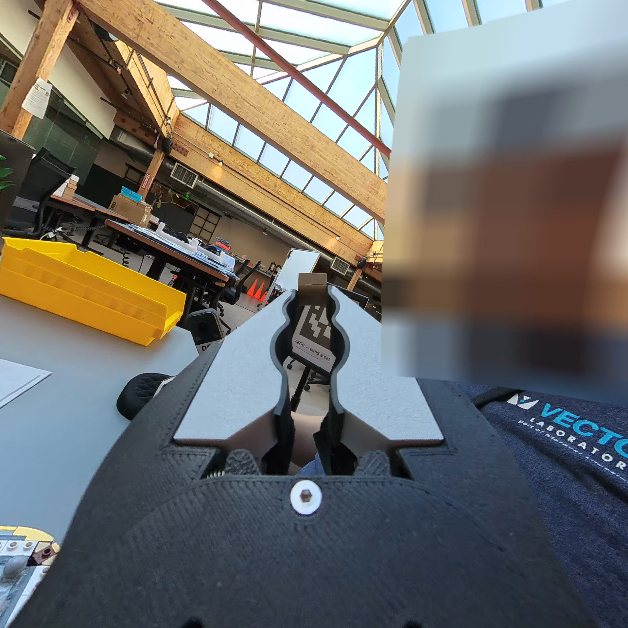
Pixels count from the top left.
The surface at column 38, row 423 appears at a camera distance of 283 mm.
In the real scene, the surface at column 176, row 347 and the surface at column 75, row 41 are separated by 7560 mm, point to point.
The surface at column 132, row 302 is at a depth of 532 mm.
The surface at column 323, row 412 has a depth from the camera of 2655 mm.
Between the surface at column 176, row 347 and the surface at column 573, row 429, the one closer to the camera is the surface at column 573, row 429.
